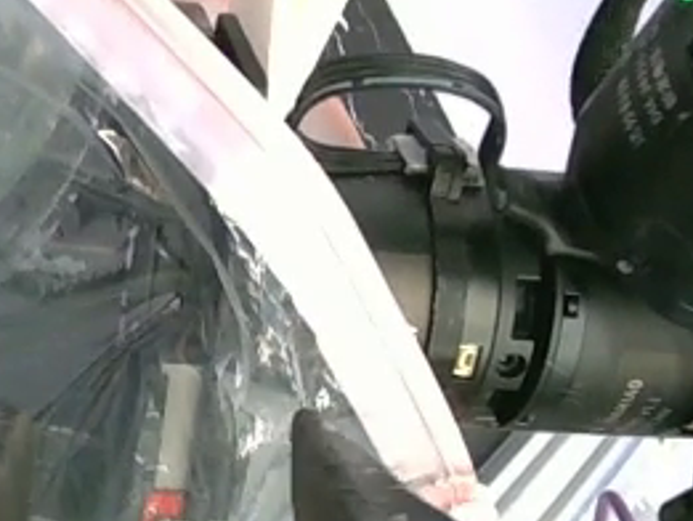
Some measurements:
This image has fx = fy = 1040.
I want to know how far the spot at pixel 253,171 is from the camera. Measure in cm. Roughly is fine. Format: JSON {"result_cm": 16}
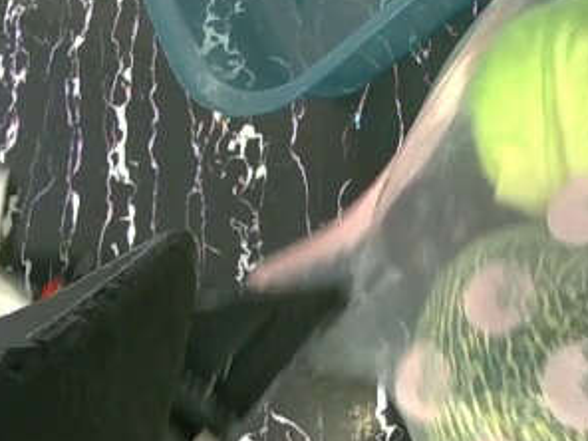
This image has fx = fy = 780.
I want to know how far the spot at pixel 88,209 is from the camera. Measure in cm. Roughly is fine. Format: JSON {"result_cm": 62}
